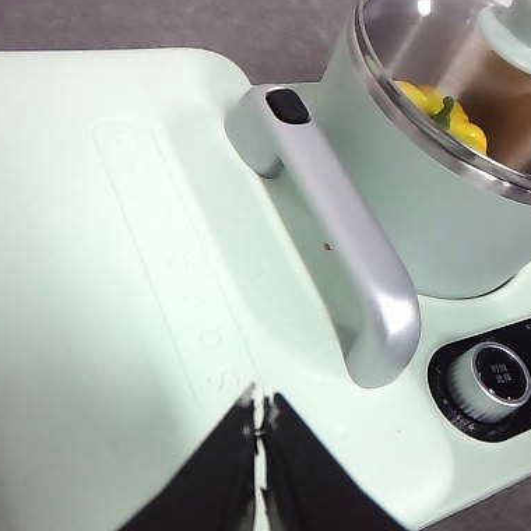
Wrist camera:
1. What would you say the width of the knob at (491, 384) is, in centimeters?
roughly 3.8 cm
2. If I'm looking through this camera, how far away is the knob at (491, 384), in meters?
Its depth is about 0.288 m.
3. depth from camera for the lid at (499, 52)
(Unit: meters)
The lid at (499, 52) sits about 0.291 m away.
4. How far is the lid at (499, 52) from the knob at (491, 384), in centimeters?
About 15.2 cm, straight-line.
